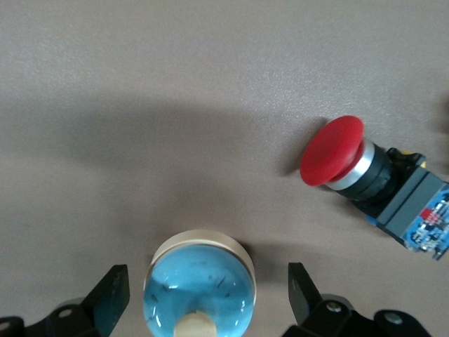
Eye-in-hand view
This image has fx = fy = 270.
Operator: Which side of the red button at 333,151 do I nudge, left or right, so it ends up closer to the middle of the image?
[a] right
[b] left
Robot: [a]
Operator: If the arm slides the red button at 333,151 to the left in the image, does that move it toward or away from the bell at 200,295?
[a] toward
[b] away from
Robot: [a]
